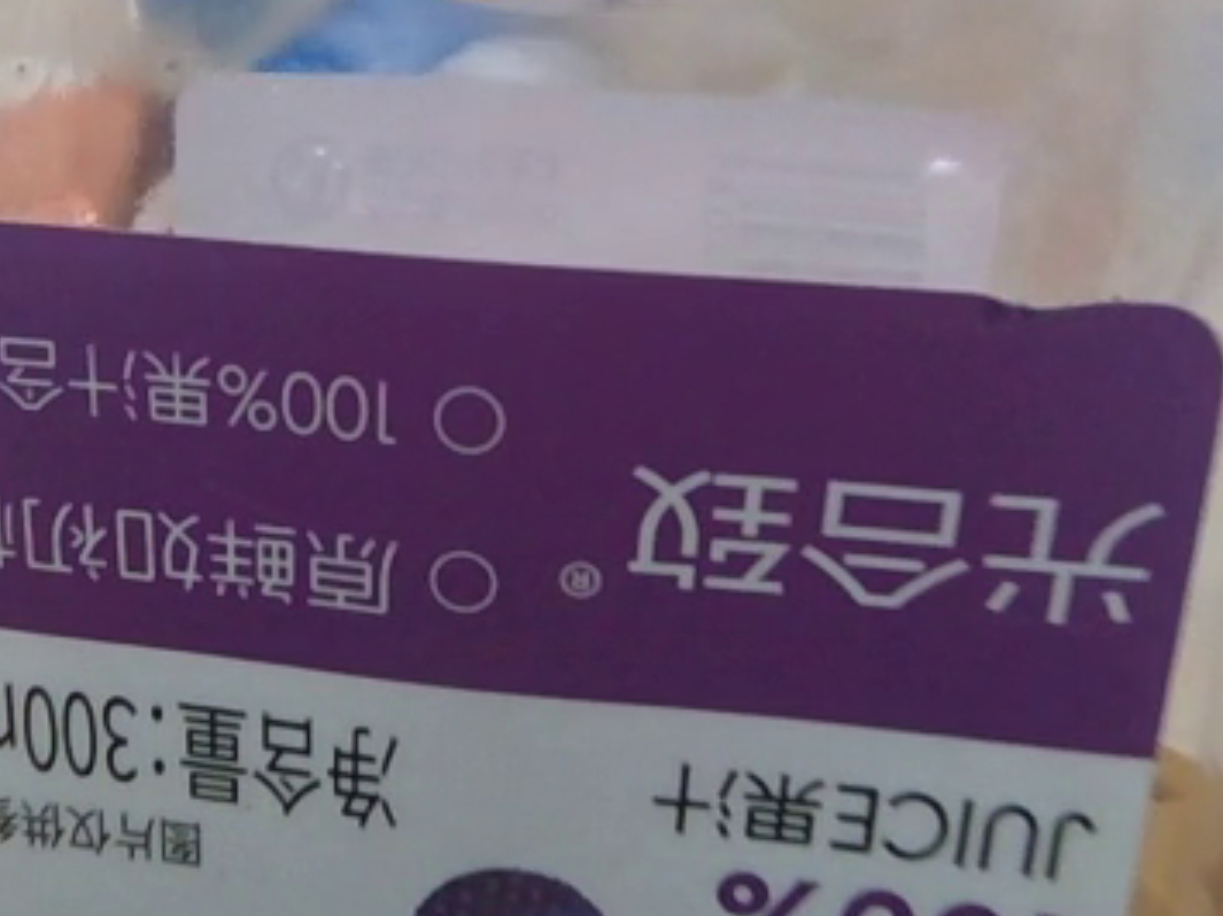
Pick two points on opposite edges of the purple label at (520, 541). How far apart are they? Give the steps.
Physical size ≈ 1.8 cm
Edge pixels: (508, 689), (543, 270)
Size in pixels = √((543 - 508)² + (689 - 270)²) = 420 px
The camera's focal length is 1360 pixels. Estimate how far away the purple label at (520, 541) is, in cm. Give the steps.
Depth = focal length · physical size / size in pixels = 1360 · 1.8 / 420 = 5.8 cm
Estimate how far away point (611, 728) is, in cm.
5.6
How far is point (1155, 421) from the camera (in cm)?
5.1
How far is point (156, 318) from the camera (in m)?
0.057
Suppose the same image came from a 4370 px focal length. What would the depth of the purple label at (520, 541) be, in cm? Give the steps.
Depth = focal length · physical size / size in pixels = 4370 · 1.8 / 420 = 18.7 cm
